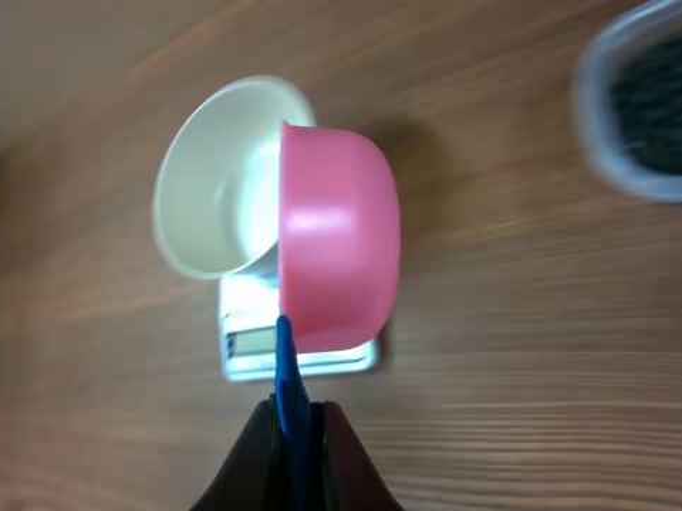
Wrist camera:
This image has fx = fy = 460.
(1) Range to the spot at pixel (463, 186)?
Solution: about 375 millimeters
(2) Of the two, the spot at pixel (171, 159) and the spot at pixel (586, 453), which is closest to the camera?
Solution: the spot at pixel (586, 453)
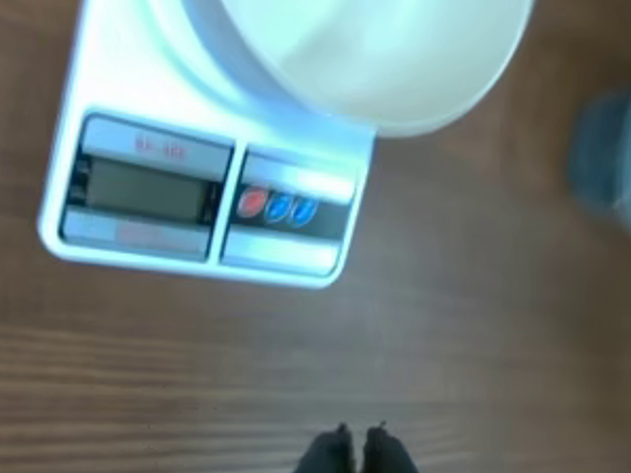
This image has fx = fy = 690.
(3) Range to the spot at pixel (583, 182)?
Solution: about 474 millimeters
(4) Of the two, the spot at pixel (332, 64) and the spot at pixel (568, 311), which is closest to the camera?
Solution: the spot at pixel (332, 64)
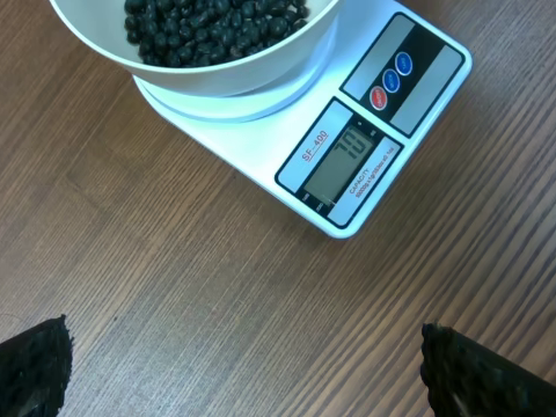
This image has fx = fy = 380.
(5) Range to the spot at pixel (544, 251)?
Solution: about 246 millimeters
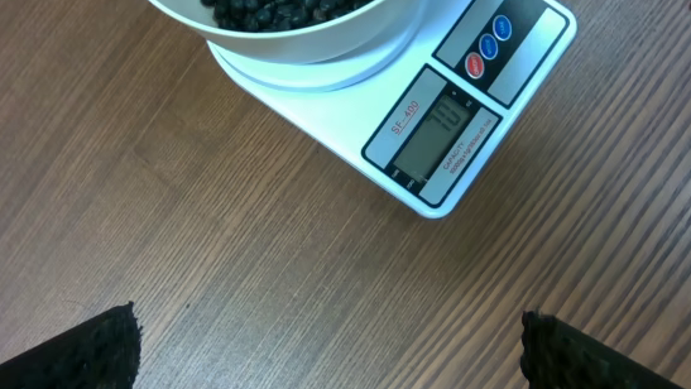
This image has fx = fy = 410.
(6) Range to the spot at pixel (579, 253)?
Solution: about 241 millimeters
